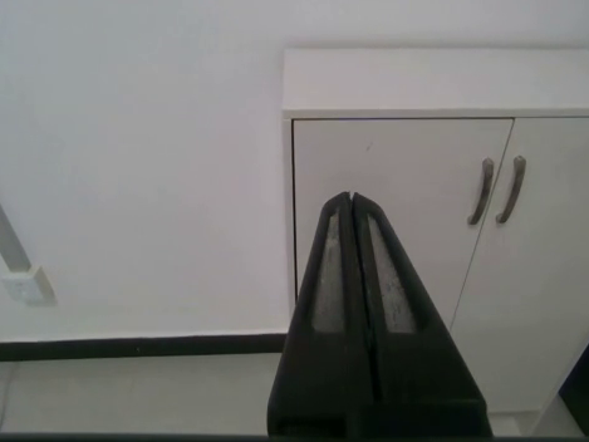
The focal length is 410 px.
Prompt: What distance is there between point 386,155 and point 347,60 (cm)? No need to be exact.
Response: approximately 18 centimeters

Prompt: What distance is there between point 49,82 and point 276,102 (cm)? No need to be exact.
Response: approximately 32 centimeters

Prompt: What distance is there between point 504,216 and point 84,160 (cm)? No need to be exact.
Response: approximately 61 centimeters

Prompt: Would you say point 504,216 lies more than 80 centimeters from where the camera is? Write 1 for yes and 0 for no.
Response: 0

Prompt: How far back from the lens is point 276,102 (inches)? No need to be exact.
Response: approximately 24 inches

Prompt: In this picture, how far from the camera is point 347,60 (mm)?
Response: approximately 514 millimeters

